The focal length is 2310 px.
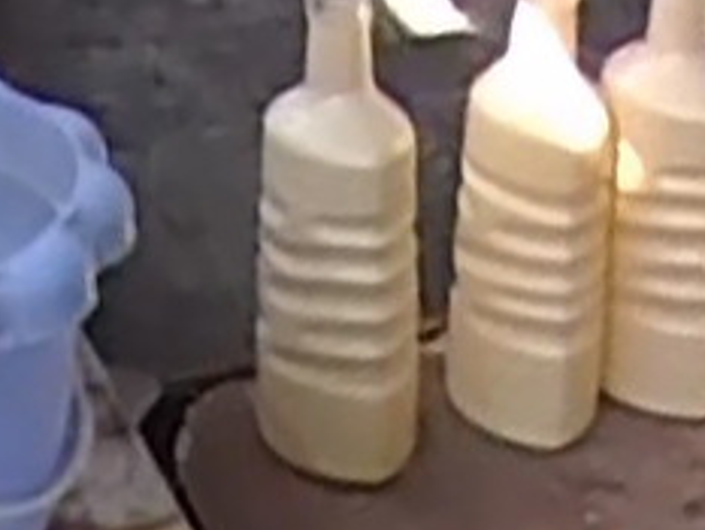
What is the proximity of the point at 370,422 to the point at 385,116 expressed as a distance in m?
0.15

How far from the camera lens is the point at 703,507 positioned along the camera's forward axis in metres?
1.13

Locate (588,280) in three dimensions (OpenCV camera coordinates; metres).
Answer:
(0.117, 0.008, 1.144)

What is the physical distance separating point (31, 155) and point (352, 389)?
523 mm

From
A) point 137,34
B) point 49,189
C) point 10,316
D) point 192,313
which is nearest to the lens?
point 10,316

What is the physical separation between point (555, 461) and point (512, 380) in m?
0.05

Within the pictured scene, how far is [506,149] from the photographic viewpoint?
3.667 feet

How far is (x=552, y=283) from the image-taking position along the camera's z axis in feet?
3.76

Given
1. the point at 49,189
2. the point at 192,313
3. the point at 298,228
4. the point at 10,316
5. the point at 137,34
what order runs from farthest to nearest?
the point at 137,34 > the point at 192,313 > the point at 298,228 > the point at 49,189 > the point at 10,316

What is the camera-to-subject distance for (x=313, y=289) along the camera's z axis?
1.12 m

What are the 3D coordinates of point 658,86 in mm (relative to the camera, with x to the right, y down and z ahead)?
(152, -89, 1139)

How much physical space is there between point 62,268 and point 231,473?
592 millimetres

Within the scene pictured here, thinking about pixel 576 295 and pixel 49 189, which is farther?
pixel 576 295

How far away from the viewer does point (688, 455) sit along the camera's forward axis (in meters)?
1.16

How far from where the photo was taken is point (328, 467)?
3.786 feet

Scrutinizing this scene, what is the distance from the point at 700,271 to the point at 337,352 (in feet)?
0.65

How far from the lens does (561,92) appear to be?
3.721 ft

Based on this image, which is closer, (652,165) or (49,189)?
(49,189)

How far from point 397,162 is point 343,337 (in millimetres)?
92

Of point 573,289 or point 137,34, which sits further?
point 137,34

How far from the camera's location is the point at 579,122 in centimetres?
114.4

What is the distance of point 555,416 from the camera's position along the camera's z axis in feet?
3.85

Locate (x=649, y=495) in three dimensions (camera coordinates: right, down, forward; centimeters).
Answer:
(14.5, 11.2, 112.4)
